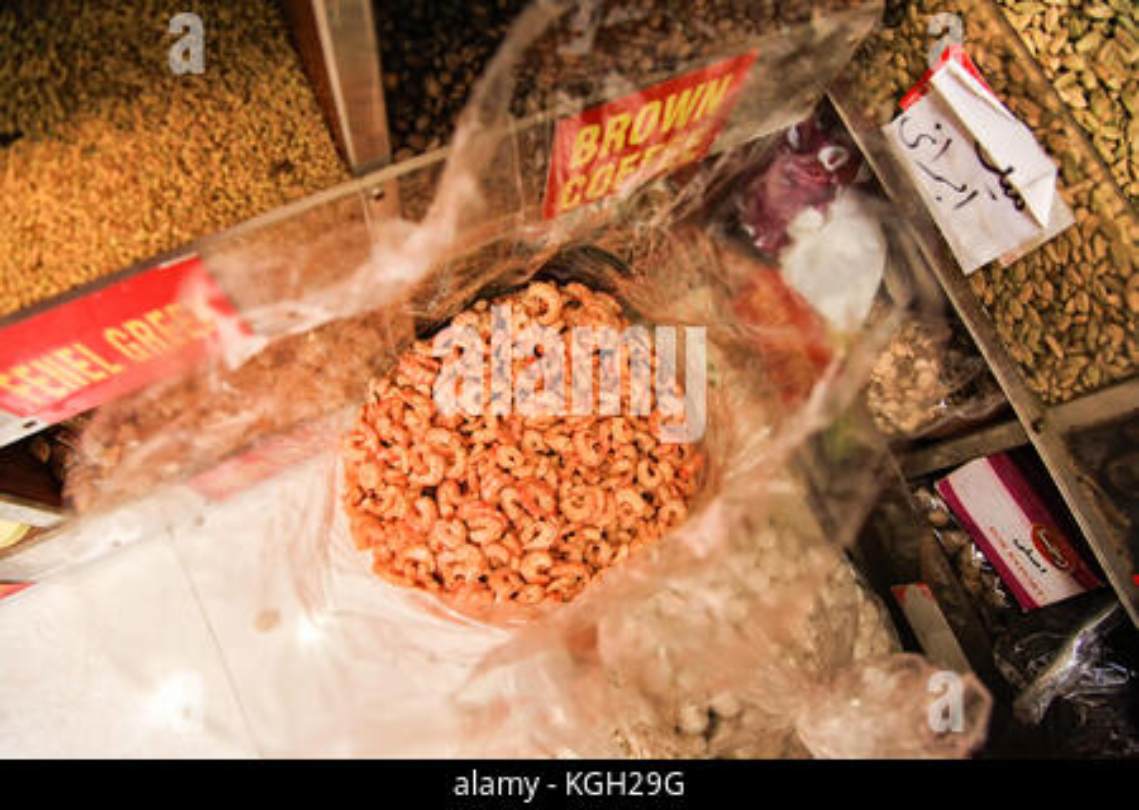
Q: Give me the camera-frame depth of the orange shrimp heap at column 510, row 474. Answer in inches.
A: 29.2 in.
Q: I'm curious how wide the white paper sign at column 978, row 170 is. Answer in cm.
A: 9.6 cm.
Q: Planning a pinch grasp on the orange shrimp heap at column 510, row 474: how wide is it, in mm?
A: 298 mm.
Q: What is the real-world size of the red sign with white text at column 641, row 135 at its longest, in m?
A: 0.181 m.
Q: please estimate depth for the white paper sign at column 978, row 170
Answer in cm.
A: 68.0 cm.
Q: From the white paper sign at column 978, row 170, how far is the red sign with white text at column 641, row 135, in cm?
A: 26.2 cm.
